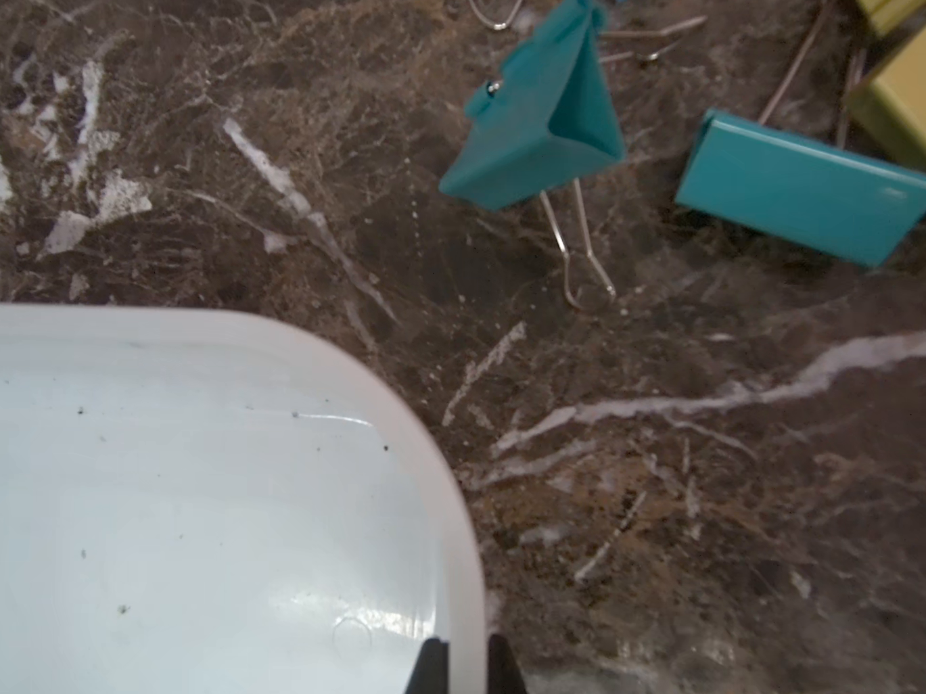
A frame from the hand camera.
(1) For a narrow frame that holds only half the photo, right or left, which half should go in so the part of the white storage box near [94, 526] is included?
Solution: left
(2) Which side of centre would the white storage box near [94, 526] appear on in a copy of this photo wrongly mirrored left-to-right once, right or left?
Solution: right
